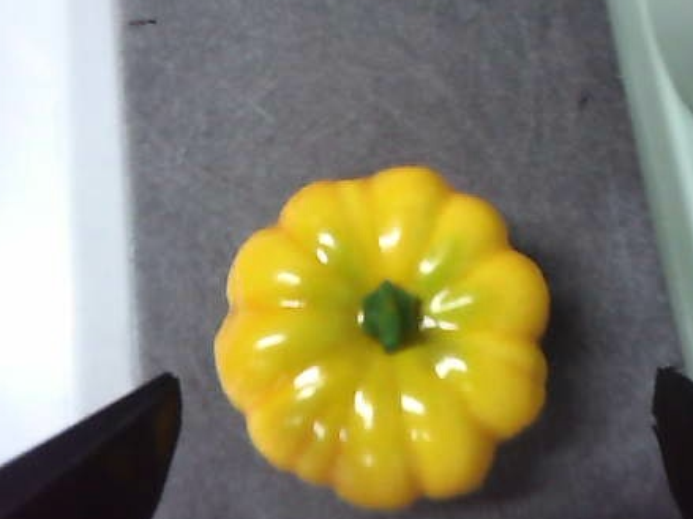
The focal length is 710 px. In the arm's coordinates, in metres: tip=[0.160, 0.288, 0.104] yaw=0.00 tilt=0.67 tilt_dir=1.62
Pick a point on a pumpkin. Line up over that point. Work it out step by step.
Pumpkin: pixel (384, 336)
Spot straight below the gripper: (424, 403)
Error right in the image ≈ -0.009 m
Error up in the image ≈ 0.013 m
Image right, in the arm's axes = (cos(yaw), sin(yaw)) = (cos(0.00), sin(0.00)) = (1.000, 0.000)
Image up, in the arm's axes = (-sin(yaw), cos(yaw)) = (0.000, 1.000)
Move = error right · image right + error up · image up = -0.009 · (1.000, 0.000) + 0.013 · (0.000, 1.000) = (-0.009, 0.013) m
Goal = tip + move = (0.160, 0.288) + (-0.009, 0.013) = (0.151, 0.301) m
Distance to move = √((-0.009)² + 0.013²) = 0.016 m
Lined up before the move (within 0.02 m)? 0.016 < 0.02, so yes
